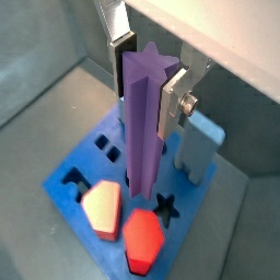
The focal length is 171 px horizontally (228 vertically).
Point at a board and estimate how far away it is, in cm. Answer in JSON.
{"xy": [68, 192], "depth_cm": 29.3}
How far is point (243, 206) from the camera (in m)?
0.334
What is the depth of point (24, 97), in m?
0.435
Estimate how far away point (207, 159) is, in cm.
25.1
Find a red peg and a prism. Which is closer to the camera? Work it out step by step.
Red peg: at (142, 244), depth ≈ 16.6 cm
Prism: at (142, 122), depth ≈ 14.3 cm
Comparison: 14.3 < 16.6
Closer to the camera: prism
